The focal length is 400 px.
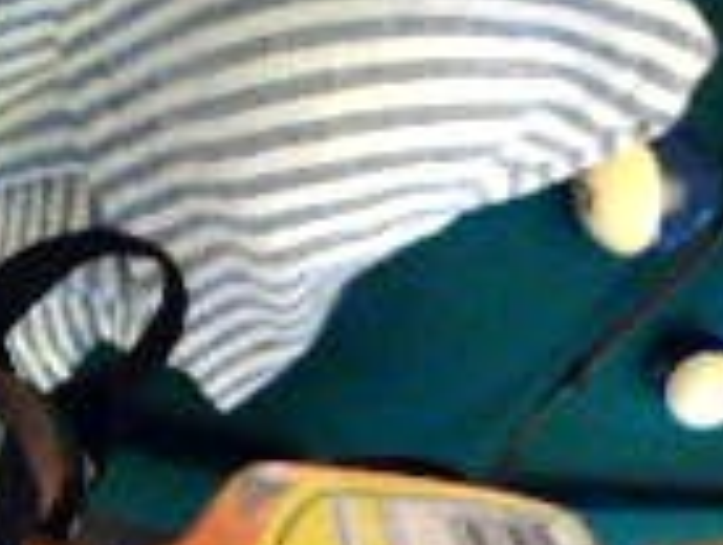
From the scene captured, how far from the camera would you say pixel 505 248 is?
0.562ft

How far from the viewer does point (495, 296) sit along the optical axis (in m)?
0.181

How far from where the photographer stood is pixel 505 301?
18.2 cm

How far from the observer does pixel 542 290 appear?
0.586 ft

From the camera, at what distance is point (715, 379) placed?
0.472 feet
